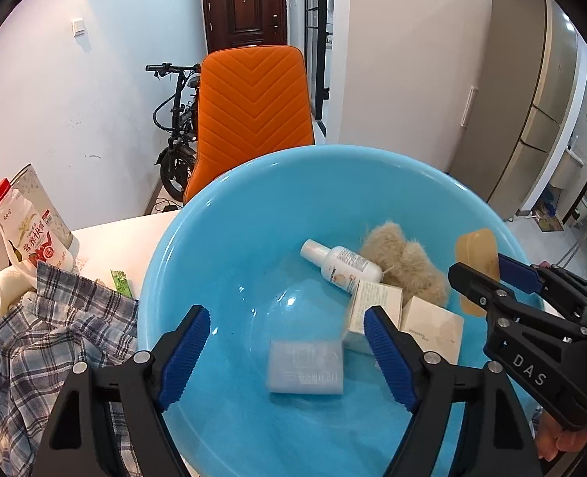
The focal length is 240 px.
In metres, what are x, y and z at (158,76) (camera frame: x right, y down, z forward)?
(-0.728, -0.897, 0.942)

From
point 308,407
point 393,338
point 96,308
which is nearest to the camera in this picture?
point 393,338

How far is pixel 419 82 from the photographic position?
1.078 m

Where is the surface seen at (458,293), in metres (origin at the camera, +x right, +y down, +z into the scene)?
(0.173, 0.056, 0.204)

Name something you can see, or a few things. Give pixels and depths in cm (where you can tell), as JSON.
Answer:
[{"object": "grey box", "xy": [306, 366], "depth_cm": 17.3}, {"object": "blue basin", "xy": [217, 222], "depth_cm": 18.3}, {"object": "milk bottle", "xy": [25, 234]}, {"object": "plaid shirt", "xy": [53, 332]}]

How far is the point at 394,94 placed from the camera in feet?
3.769

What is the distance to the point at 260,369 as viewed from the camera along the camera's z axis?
19.5cm

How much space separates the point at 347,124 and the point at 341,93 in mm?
200

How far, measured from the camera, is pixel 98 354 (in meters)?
0.178

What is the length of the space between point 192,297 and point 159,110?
160.6 cm

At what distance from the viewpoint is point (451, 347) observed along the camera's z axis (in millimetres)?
152

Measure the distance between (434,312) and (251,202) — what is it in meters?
0.188

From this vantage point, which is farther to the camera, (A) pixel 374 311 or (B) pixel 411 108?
(B) pixel 411 108

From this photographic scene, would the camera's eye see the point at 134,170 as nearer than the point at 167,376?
No

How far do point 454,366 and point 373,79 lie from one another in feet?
4.722

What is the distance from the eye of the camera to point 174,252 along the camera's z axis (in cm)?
14.4

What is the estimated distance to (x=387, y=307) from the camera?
186mm

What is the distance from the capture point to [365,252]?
0.816 feet
